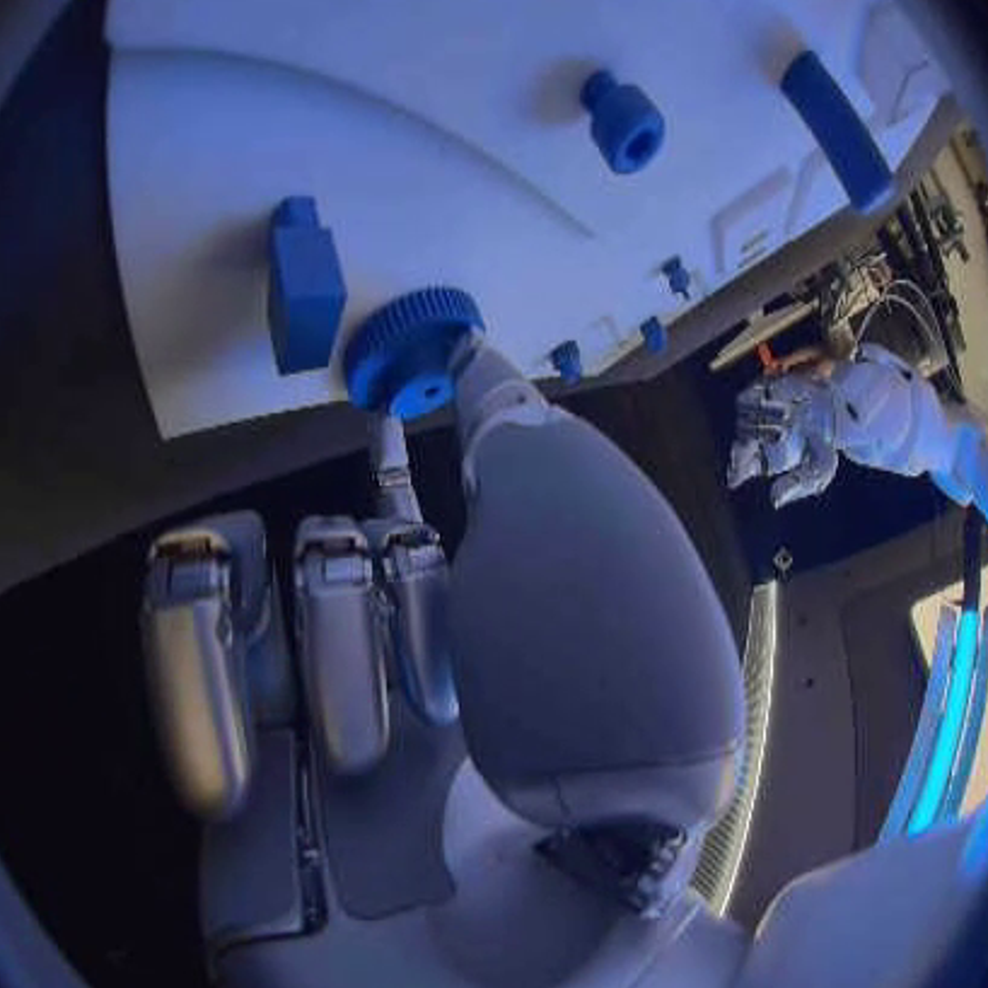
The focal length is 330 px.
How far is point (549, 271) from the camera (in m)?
0.132
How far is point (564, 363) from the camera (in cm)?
22.3
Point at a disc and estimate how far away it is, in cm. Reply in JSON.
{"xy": [414, 349], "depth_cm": 12.0}
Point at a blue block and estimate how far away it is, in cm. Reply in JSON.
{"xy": [305, 286], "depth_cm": 5.1}
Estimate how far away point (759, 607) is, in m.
1.874
